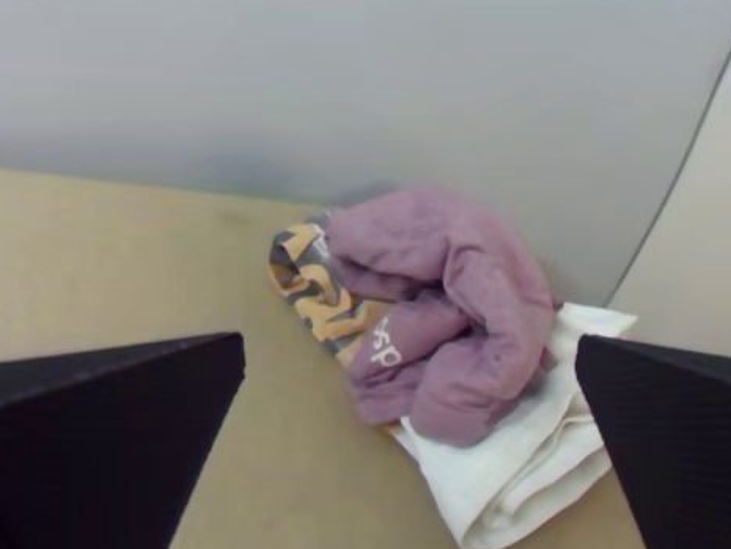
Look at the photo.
Could you estimate how far point (249,463) is from the camera in millimetres? Answer in a sentence. Looking through the camera, point (249,463) is about 323 millimetres away.
Could you estimate how far point (365,535) is from the camera in millimetres? Answer in a sentence. Looking through the camera, point (365,535) is about 301 millimetres away.
Could you estimate how far point (590,321) is from the camera in millimetres? Answer in a sentence. Looking through the camera, point (590,321) is about 376 millimetres away.
Could you estimate how far point (123,191) is from the camera in millimetres? Answer in a sentence. Looking through the camera, point (123,191) is about 503 millimetres away.
Could you estimate how far point (573,81) is from the camera in millimetres? Answer in a sentence. Looking through the camera, point (573,81) is about 571 millimetres away.
Could you estimate how far point (106,117) is from the camera in millimetres? Answer in a sentence. Looking through the camera, point (106,117) is about 513 millimetres away.
